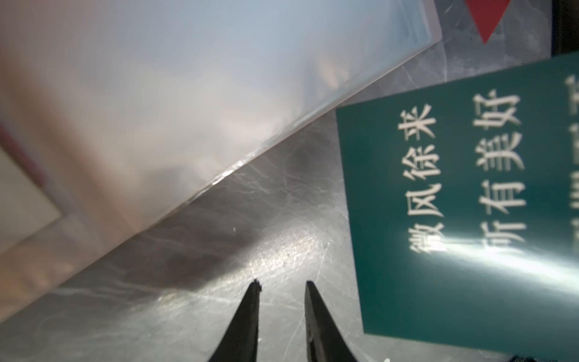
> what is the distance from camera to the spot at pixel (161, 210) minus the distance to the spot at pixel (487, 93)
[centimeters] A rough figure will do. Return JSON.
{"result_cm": 3}
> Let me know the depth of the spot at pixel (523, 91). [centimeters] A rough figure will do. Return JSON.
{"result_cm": 6}
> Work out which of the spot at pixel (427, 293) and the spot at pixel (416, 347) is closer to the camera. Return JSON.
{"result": "spot at pixel (427, 293)"}
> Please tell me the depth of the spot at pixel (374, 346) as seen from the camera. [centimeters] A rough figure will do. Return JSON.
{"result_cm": 17}
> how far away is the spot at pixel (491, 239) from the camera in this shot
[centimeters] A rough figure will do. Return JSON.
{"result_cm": 7}
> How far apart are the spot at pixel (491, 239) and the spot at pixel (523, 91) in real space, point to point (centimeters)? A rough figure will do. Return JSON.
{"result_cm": 4}
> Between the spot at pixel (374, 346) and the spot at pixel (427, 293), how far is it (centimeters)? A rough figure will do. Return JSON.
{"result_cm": 13}
